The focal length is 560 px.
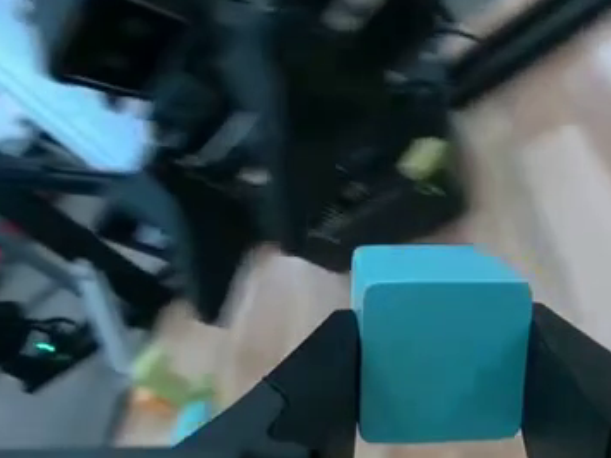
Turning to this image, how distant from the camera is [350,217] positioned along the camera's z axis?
408mm

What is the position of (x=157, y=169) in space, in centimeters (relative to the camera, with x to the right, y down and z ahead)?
(-5.9, -2.4, 23.5)

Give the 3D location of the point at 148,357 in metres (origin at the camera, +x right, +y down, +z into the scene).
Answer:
(-0.127, 0.106, 0.474)

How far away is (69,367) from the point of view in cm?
78.8

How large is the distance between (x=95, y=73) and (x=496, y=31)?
1.268 feet

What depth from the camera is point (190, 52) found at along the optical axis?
232 mm

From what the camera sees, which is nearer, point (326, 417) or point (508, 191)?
point (326, 417)

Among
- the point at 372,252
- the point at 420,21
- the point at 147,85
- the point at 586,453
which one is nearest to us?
the point at 586,453

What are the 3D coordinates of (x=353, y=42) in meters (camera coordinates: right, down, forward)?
(0.018, -0.067, 0.200)

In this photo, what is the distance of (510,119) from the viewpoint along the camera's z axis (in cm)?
42.9

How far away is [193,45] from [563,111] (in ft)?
0.919

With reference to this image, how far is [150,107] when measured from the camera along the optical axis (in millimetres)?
246

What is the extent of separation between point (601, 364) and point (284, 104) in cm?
13.9

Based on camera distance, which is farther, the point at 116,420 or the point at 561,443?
the point at 116,420

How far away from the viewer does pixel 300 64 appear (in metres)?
0.192

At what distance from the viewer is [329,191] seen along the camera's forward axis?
19.1 centimetres

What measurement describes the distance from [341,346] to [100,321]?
0.589 metres

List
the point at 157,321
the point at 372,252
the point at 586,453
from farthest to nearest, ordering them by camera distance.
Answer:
1. the point at 157,321
2. the point at 372,252
3. the point at 586,453

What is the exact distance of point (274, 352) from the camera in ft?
1.505

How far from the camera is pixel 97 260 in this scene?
2.109ft

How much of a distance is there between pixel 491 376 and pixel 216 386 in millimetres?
428

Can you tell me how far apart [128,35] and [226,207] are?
76 mm

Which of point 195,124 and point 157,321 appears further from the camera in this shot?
point 157,321
